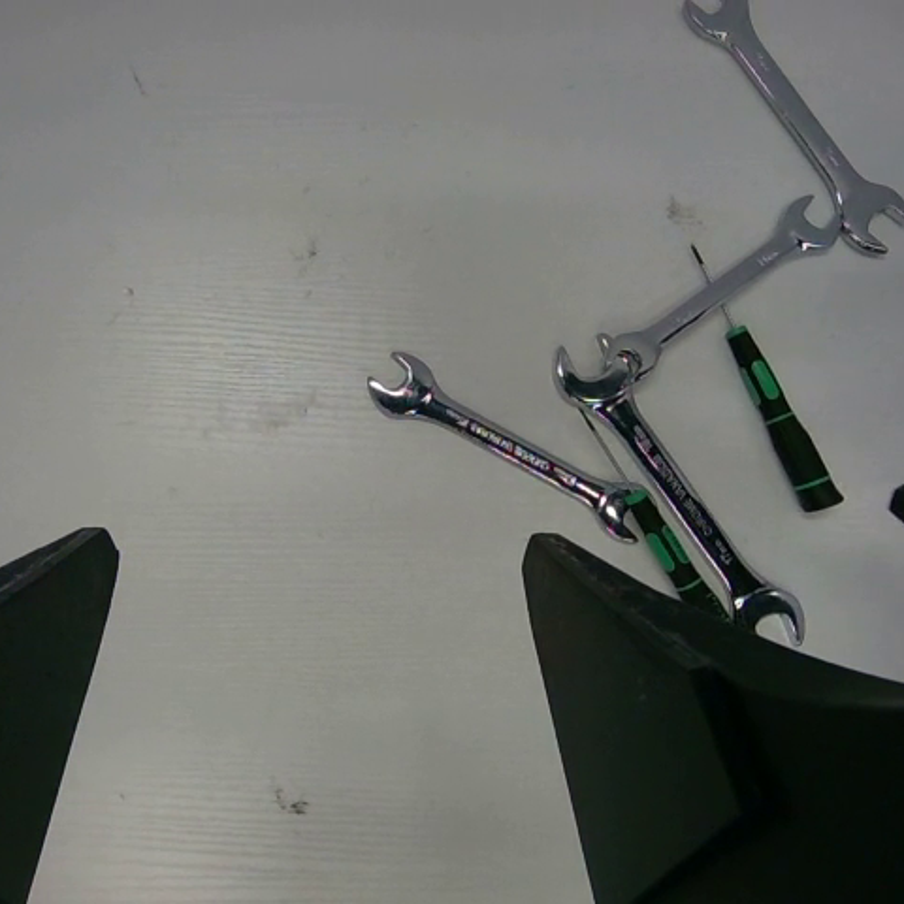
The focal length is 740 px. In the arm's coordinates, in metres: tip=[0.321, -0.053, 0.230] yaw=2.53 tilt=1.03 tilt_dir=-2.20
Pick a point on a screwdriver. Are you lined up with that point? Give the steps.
Screwdriver: pixel (814, 488)
Where the gripper would land if lowered vertically: (324, 561)
Offset right in the image ≈ 0.236 m
Offset up in the image ≈ 0.034 m
Image right, in the arm's axes = (cos(yaw), sin(yaw)) = (cos(2.53), sin(2.53)) = (-0.819, 0.574)
Image up, in the arm's axes = (-sin(yaw), cos(yaw)) = (-0.574, -0.819)
Move = offset right × image right + offset up × image up = 0.236 × (-0.819, 0.574) + 0.034 × (-0.574, -0.819) = (-0.213, 0.108) m
Goal = tip + move = (0.321, -0.053) + (-0.213, 0.108) = (0.108, 0.055) m
Distance to move = √((-0.213)² + 0.108²) = 0.239 m
Lined up (within 0.02 m)? 0.239 ≥ 0.02, so no
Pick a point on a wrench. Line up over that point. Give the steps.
Wrench: pixel (861, 198)
Where the gripper would land if lowered vertically: (324, 561)
Offset right in the image ≈ 0.277 m
Offset up in the image ≈ 0.186 m
Image right, in the arm's axes = (cos(yaw), sin(yaw)) = (cos(2.53), sin(2.53)) = (-0.819, 0.574)
Image up, in the arm's axes = (-sin(yaw), cos(yaw)) = (-0.574, -0.819)
Move = offset right × image right + offset up × image up = 0.277 × (-0.819, 0.574) + 0.186 × (-0.574, -0.819) = (-0.334, 0.007) m
Goal = tip + move = (0.321, -0.053) + (-0.334, 0.007) = (-0.013, -0.046) m
Distance to move = √((-0.334)² + 0.007²) = 0.334 m
Already lined up (within 0.02 m)? 0.334 ≥ 0.02, so no
